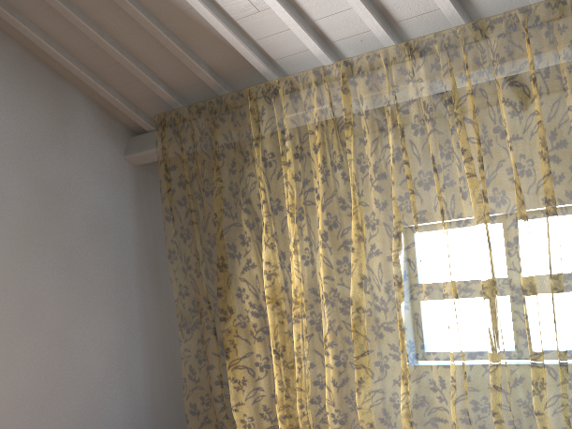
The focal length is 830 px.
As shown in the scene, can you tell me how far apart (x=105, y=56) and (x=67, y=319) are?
1.84 meters

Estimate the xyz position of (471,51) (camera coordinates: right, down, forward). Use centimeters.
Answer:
(273, -240, 1271)

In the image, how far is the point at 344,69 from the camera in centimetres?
1408

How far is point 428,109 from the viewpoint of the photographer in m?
13.2

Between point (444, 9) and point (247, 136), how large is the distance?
1113 centimetres

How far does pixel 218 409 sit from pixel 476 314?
5619mm

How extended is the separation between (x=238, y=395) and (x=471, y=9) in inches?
814

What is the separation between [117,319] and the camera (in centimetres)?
607

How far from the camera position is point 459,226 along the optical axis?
43.3 feet

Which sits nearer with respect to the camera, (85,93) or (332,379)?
(85,93)

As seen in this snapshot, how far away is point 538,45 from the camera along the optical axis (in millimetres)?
11975

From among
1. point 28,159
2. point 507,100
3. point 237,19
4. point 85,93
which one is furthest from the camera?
point 507,100

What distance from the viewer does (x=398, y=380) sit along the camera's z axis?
1348cm

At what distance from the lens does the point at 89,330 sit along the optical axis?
230 inches

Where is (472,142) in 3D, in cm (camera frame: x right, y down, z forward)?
(272, -104, 1253)

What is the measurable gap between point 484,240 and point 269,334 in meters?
6.50

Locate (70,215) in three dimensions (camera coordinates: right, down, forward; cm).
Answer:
(-154, 1, 584)

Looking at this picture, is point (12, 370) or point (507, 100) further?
point (507, 100)

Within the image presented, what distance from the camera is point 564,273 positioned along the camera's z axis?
11933 mm

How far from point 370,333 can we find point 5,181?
30.5ft

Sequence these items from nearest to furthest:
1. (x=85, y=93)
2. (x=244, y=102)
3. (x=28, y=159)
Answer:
1. (x=28, y=159)
2. (x=85, y=93)
3. (x=244, y=102)

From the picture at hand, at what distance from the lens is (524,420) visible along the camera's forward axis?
11940 mm

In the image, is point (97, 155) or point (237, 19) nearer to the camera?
point (237, 19)
